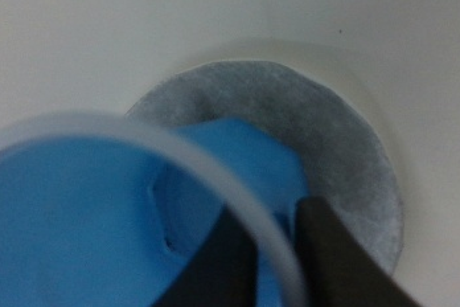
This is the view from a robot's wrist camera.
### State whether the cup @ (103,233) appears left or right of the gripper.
Left

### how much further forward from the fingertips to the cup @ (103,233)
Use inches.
1.4 inches

